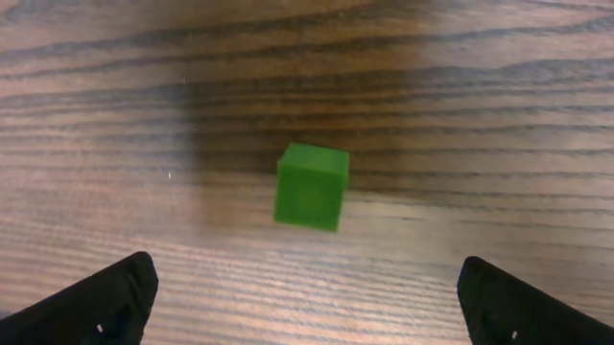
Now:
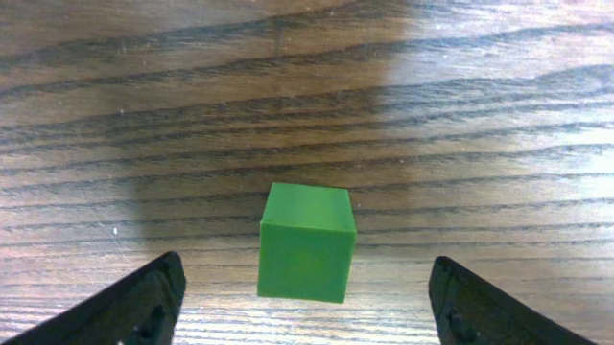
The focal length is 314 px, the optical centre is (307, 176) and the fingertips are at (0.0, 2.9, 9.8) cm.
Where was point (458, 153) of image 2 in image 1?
[436, 127]
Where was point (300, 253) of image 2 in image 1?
[305, 188]
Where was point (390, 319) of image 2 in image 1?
[381, 268]
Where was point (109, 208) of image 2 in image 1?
[168, 157]
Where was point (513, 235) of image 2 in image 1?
[484, 200]
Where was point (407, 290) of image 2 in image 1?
[395, 243]
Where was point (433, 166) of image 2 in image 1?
[416, 136]
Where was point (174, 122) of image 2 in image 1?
[221, 91]
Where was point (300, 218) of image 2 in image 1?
[307, 162]
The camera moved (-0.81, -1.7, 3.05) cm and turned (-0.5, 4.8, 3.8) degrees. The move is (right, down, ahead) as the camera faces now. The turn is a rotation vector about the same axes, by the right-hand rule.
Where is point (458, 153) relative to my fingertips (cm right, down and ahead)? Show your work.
Match in image 1: (436, 127)
Lens distortion: small
With the camera's turn undone = (436, 127) rotated by (0.5, -4.8, -3.8) degrees = (403, 118)
Parallax in x = 403 − 458 = -55 px
Pixels from centre = 403 − 307 = 96 px
Depth = (focal length × move right − pixels from centre × move ahead) ÷ parallax = (314 × (-0.81) − 96 × 3.05) ÷ (-55) = (-254.34 − 292.8) ÷ (-55) = -547.14 ÷ (-55) = 9.9 cm
Right of the camera = (x − centre x) × depth ÷ focal length = (458 − 307) × 9.9 ÷ 314 = 4.8 cm
Down from the camera = (y − centre y) × depth ÷ focal length = (153 − 176) × 9.9 ÷ 314 = -0.7 cm
From the fingertips = (right, down, depth) − fingertips = (4.8, -0.7, 9.9) − (0.0, 2.9, 9.8) = (4.8, -3.6, 0.1) cm
Is that point where the fingertips would close? no
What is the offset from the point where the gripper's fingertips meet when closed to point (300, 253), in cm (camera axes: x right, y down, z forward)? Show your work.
Match in image 1: (305, 188)
Lens distortion: small
With the camera's turn undone = (305, 188) rotated by (0.5, -4.8, -3.8) degrees = (279, 186)
Parallax in y = 186 − 253 = -67 px
Pixels from centre = 186 − 176 = 10 px
Depth = (focal length × move down − pixels from centre × move ahead) ÷ parallax = (314 × (-1.7) − 10 × 3.05) ÷ (-67) = (-533.8 − 30.5) ÷ (-67) = -564.3 ÷ (-67) = 8.4 cm
Right of the camera = (x − centre x) × depth ÷ focal length = (300 − 307) × 8.4 ÷ 314 = -0.2 cm
Down from the camera = (y − centre y) × depth ÷ focal length = (253 − 176) × 8.4 ÷ 314 = 2.1 cm
From the fingertips = (right, down, depth) − fingertips = (-0.2, 2.1, 8.4) − (0.0, 2.9, 9.8) = (-0.2, -0.8, -1.4) cm
Is that point where the fingertips would close? maybe
